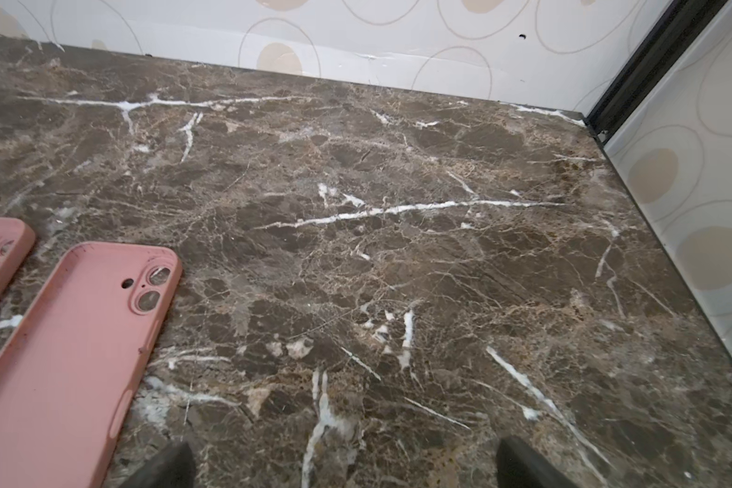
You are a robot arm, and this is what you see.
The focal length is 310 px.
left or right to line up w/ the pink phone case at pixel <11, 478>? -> That's left.
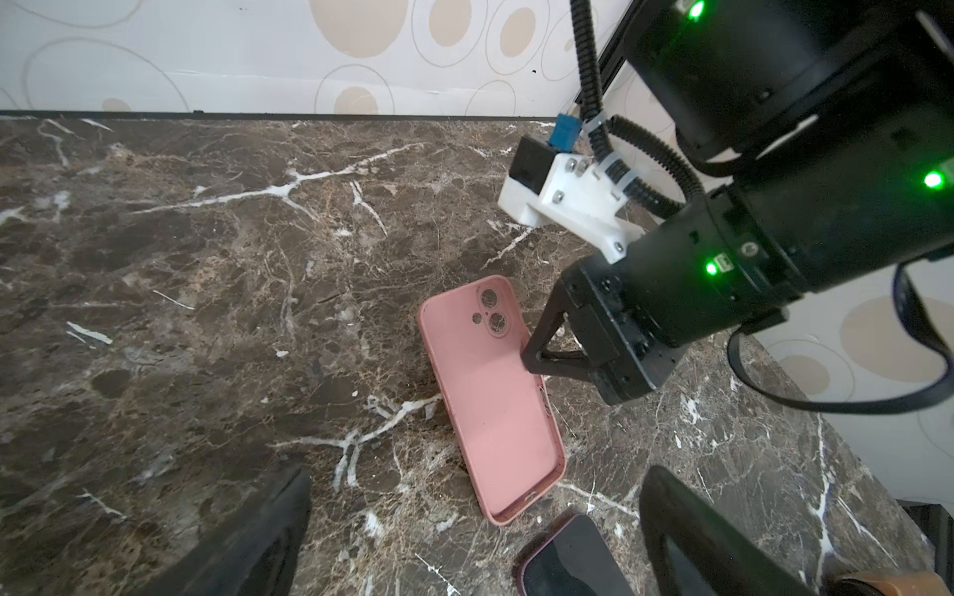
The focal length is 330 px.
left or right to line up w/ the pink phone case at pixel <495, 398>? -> That's right.
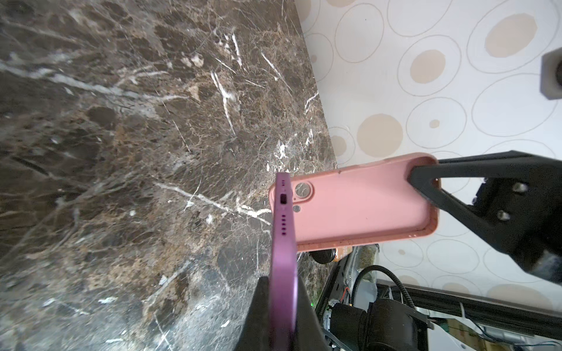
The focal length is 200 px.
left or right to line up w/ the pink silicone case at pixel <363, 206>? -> That's right.
